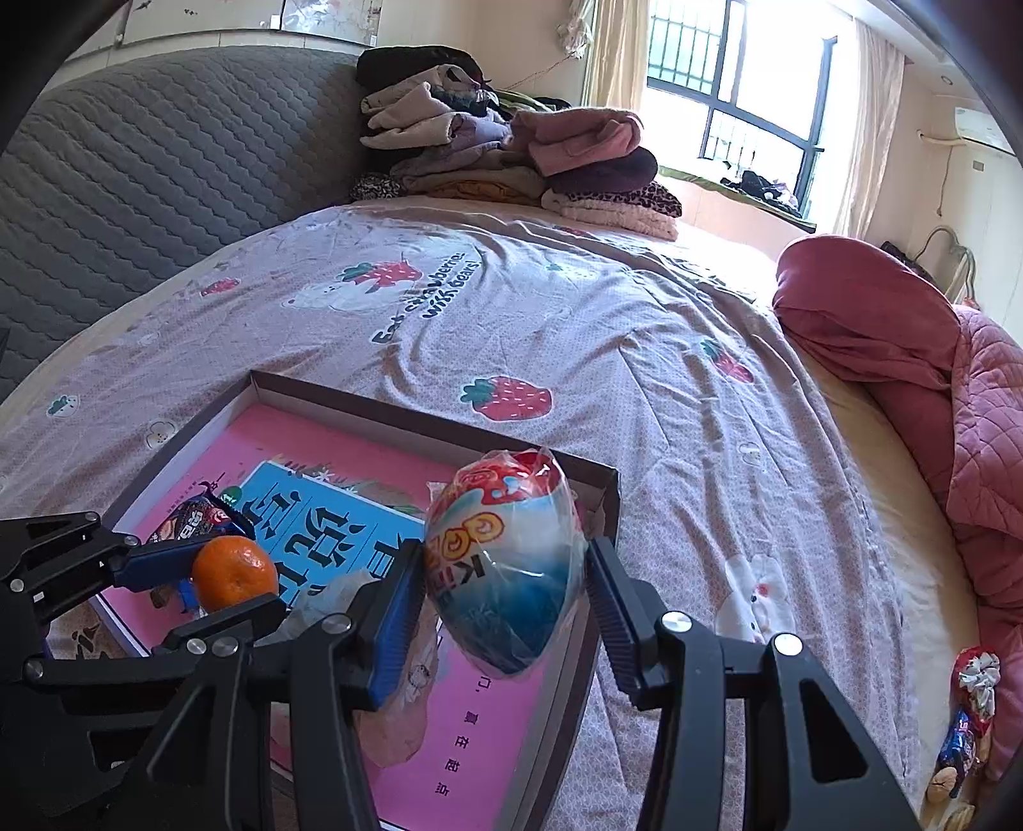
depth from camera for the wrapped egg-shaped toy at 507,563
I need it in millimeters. The camera is 92mm from the wrapped egg-shaped toy at 507,563.
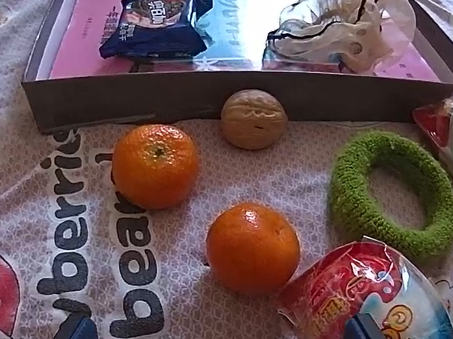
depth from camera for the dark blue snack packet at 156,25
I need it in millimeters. The camera is 233mm from the dark blue snack packet at 156,25.
